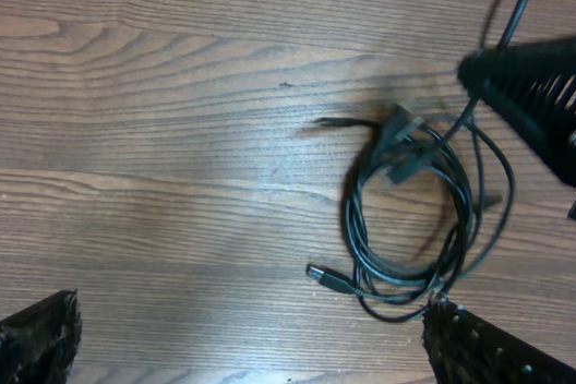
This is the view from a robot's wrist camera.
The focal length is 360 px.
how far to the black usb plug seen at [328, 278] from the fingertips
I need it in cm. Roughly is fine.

23 cm

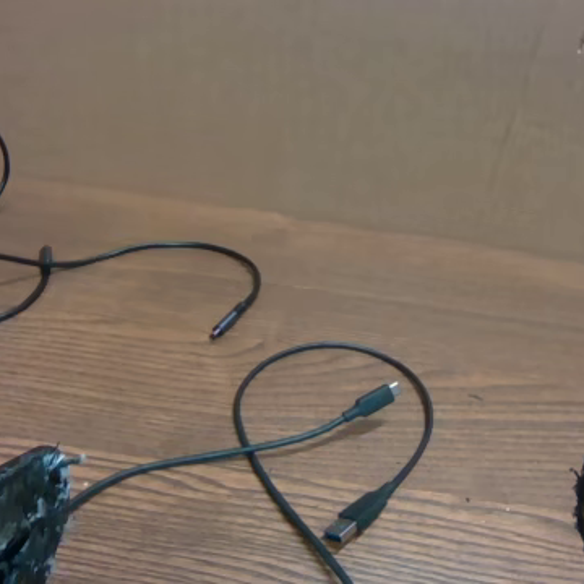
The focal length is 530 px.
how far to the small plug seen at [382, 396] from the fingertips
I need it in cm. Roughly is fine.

25 cm

